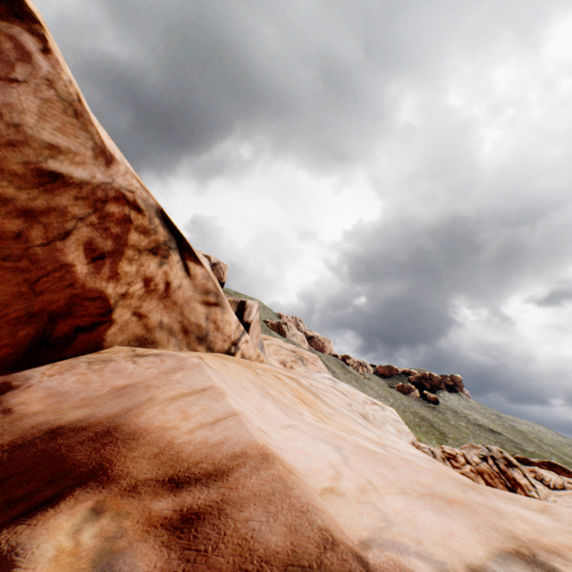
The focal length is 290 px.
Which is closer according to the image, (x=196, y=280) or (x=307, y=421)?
(x=307, y=421)

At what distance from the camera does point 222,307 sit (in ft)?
27.8

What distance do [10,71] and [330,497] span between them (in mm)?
8516

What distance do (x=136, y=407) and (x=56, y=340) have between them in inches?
135

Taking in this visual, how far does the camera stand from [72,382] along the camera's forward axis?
4348 millimetres

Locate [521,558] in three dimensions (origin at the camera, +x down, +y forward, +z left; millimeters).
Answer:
(1951, 2051, -1689)

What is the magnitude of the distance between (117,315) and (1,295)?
1.81 meters

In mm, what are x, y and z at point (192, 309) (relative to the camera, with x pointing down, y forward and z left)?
(626, 7562, 2470)

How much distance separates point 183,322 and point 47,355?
2696 mm

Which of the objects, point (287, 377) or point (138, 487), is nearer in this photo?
point (138, 487)

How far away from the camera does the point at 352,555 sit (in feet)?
4.93

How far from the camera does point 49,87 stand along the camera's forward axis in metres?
5.73

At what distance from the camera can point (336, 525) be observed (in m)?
1.83

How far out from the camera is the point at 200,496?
1.88 m

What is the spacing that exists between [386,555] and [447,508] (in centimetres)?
119

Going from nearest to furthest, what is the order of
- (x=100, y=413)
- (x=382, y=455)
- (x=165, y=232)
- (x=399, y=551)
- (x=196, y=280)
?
1. (x=399, y=551)
2. (x=100, y=413)
3. (x=382, y=455)
4. (x=165, y=232)
5. (x=196, y=280)

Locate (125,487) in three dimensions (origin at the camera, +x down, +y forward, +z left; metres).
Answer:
(1.41, 2.00, 1.12)

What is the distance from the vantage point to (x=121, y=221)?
251 inches

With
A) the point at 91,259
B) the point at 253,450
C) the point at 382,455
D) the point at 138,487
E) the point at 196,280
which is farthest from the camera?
the point at 196,280

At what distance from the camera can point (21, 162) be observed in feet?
16.8

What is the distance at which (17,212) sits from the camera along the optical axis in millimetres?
5027

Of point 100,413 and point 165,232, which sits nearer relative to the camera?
point 100,413

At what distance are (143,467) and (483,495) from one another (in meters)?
3.41
